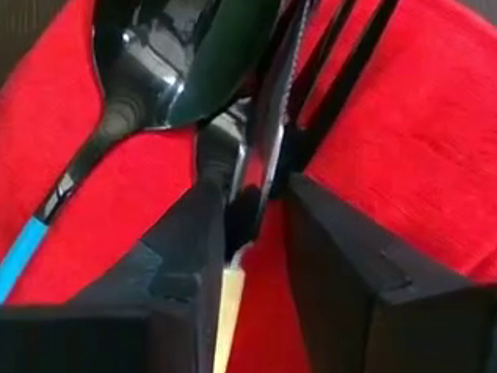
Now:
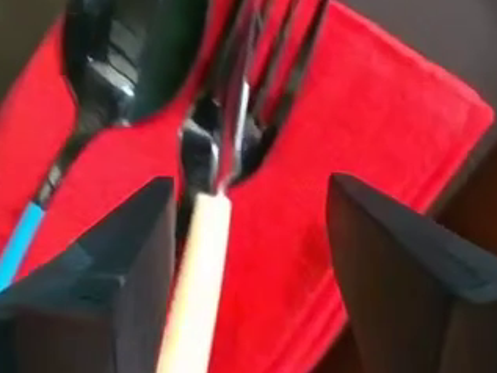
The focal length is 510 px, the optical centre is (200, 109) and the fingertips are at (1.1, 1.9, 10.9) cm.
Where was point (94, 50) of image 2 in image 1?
[134, 27]
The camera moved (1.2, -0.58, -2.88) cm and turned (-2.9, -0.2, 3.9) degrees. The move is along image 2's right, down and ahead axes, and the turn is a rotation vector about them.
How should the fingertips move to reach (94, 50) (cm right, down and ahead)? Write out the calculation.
Match in image 1: (134, 27)
Lens distortion: small
Without the rotation = (134, 27) rotated by (2.9, 0.2, -3.9) degrees = (129, 5)
Shift in y = 5 - 50 = -45 px
Pixels from centre = 5 - 109 = -104 px
Depth = (focal length · move down - pixels from centre · move ahead) / shift = (510 · (-0.58) - (-104) · (-2.88)) / (-45) = (-295.8 - 299.52) / (-45) = -595.32 / (-45) = 13.2 cm
Right of the camera = (x - centre x) · depth / focal length = (94 - 200) · 13.2 / 510 = -2.7 cm
Down from the camera = (y - centre y) · depth / focal length = (50 - 109) · 13.2 / 510 = -1.5 cm
From the fingertips = (right, down, depth) - fingertips = (-2.7, -1.5, 13.2) - (1.1, 1.9, 10.9) = (-3.8, -3.4, 2.3) cm
Between the fingers? no
